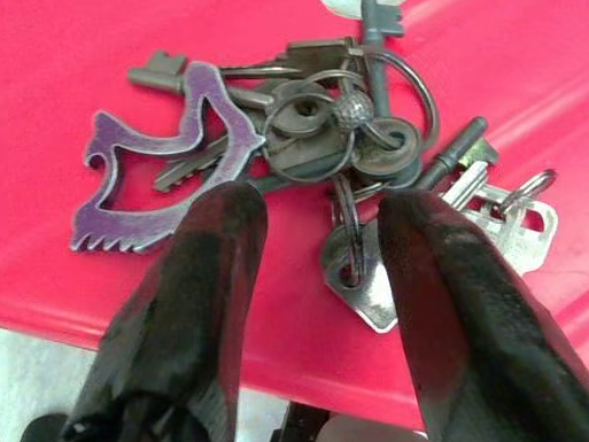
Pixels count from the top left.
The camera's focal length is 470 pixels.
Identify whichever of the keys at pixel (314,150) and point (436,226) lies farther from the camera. The keys at pixel (314,150).
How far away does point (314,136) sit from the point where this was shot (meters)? About 0.120 meters.
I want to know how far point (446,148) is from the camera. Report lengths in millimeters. About 123 millimeters.
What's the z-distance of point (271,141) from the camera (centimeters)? About 12.4 centimeters.
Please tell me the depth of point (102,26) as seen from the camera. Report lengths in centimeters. About 15.6 centimeters.
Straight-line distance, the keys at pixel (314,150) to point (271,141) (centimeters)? About 1.2 centimeters.
